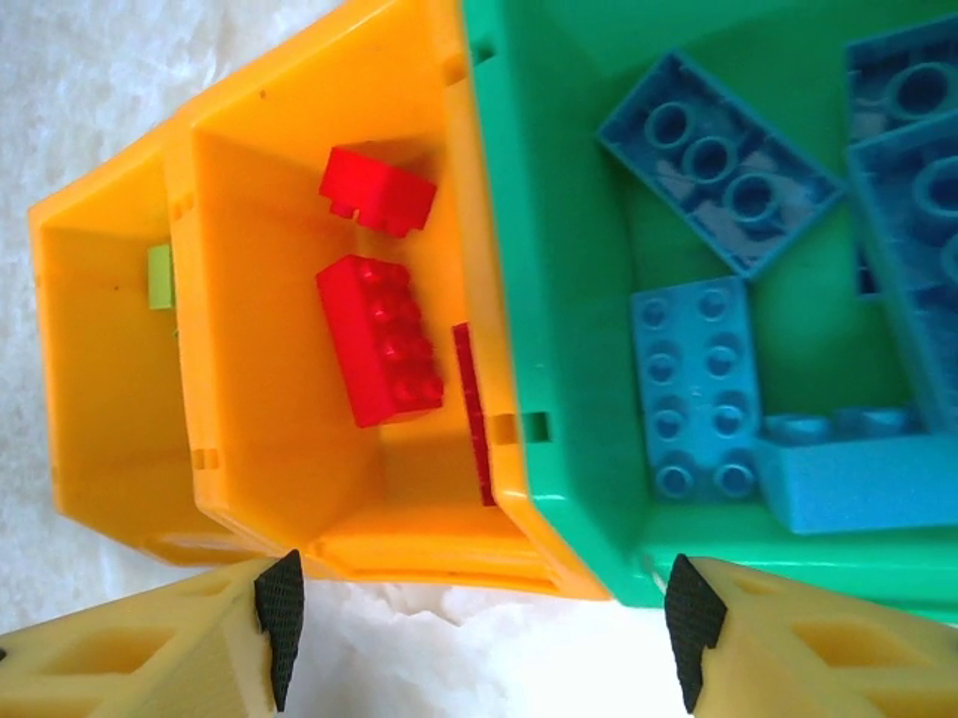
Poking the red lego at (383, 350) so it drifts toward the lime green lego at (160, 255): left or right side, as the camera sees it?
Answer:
Right
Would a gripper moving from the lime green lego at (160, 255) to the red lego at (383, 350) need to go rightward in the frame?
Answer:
Yes
